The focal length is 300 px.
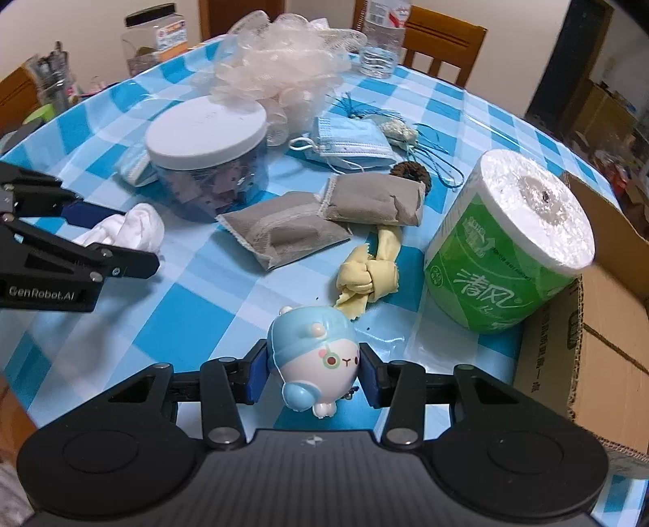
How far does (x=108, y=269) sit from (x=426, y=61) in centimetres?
167.4

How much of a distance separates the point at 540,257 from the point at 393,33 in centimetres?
44.6

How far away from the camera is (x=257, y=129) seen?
19.9cm

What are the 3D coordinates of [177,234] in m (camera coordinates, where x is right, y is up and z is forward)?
(-0.115, 0.037, 0.231)

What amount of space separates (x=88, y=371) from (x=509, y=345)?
32.2 centimetres

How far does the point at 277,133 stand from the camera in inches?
10.07

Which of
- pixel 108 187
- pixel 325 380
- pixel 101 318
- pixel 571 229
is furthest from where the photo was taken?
pixel 108 187

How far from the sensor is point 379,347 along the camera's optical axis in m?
0.195

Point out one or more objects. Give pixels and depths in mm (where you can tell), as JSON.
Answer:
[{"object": "open cardboard box", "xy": [587, 344]}, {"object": "pale mesh bath puff", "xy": [283, 69]}, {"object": "water bottle", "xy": [381, 37]}, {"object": "knotted yellow cloth", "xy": [369, 272], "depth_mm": 197}, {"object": "green-wrapped toilet roll", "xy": [510, 244], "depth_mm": 135}]

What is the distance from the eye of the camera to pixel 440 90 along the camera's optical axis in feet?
1.454

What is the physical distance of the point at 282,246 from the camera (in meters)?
0.217

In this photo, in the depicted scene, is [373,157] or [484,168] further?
[373,157]

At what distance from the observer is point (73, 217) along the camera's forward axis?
0.151m

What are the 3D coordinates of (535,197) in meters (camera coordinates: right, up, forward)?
(0.134, 0.050, 0.143)

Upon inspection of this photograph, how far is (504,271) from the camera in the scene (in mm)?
149

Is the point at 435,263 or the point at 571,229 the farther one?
the point at 435,263

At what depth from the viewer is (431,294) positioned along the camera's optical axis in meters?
0.218

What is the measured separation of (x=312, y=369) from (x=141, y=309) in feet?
0.496
